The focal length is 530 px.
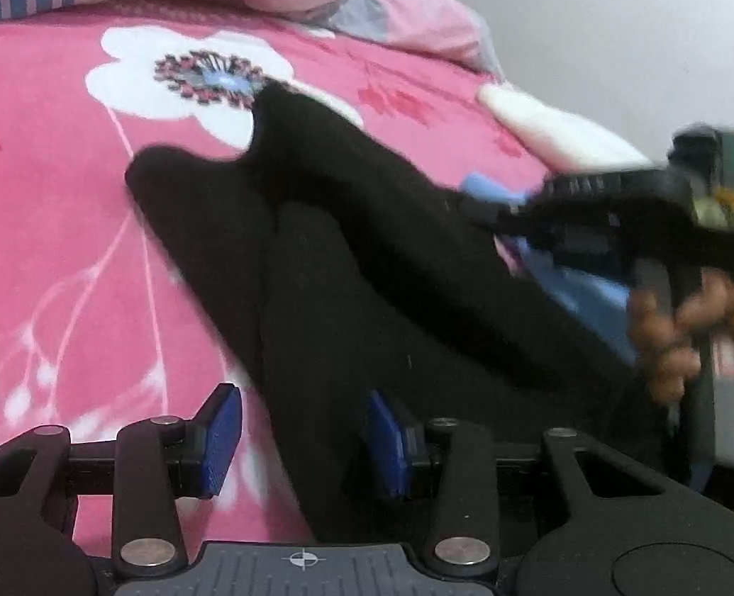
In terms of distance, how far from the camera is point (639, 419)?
9.11 inches

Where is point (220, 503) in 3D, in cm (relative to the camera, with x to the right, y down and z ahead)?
(-4.5, 6.6, 15.5)

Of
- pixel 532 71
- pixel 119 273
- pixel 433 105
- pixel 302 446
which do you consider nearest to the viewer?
pixel 302 446

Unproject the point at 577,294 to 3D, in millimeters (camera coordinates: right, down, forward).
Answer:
(140, -1, 334)

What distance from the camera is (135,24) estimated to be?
43.5 cm

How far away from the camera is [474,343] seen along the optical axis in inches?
8.83

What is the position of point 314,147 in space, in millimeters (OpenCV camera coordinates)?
(-23, -69, 235)

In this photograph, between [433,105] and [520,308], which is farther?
[433,105]

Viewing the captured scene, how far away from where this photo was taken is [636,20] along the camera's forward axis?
127.5 centimetres

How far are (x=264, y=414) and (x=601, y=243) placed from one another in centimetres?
20.9

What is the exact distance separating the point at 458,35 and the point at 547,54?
92.1 centimetres

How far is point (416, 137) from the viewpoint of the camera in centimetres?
48.9

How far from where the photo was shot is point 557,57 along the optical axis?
1.509 meters

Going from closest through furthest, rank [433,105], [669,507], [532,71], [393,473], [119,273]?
[669,507], [393,473], [119,273], [433,105], [532,71]

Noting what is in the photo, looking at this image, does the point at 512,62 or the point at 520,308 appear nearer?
the point at 520,308

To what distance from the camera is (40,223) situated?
213 mm

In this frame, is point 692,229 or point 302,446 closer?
point 302,446

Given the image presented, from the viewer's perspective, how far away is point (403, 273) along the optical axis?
230mm

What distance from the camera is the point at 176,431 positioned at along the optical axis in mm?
101

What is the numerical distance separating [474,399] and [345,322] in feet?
0.201

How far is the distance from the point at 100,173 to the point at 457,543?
0.271 metres

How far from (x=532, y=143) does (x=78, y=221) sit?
1.830 ft

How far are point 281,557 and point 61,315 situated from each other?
163 millimetres
